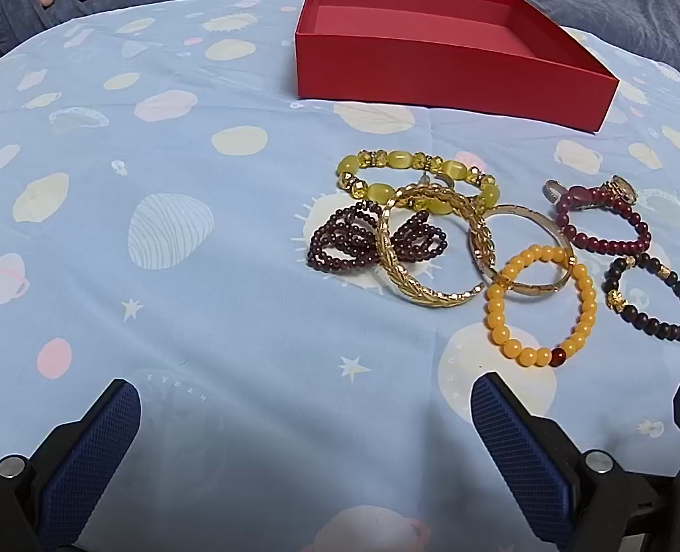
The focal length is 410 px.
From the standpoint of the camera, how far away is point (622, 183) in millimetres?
218

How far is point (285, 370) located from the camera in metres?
0.15

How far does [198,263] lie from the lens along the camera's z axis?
17.4 cm

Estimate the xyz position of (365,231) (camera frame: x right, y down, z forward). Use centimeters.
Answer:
(1.2, -2.0, 18.4)

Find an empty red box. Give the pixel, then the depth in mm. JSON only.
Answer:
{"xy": [441, 48], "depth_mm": 225}

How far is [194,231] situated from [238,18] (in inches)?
12.93

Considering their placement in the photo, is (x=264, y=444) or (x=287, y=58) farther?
(x=287, y=58)

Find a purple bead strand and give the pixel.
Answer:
(345,243)

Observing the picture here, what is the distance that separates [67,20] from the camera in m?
0.73

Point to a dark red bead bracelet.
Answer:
(603, 220)

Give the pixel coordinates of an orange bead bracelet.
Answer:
[540,306]

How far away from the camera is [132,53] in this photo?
321 mm

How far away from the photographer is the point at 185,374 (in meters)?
0.14

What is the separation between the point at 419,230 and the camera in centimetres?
18.9

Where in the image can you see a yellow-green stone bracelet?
(414, 181)

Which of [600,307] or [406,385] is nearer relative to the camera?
[406,385]

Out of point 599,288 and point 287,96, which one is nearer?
point 599,288

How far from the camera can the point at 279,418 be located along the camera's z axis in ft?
0.44

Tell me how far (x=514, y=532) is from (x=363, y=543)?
5.3 centimetres

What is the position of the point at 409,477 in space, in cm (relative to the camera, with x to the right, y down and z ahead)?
(2.5, 6.8, 12.5)

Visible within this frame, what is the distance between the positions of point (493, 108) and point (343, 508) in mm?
263

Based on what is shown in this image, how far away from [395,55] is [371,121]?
1.86 inches
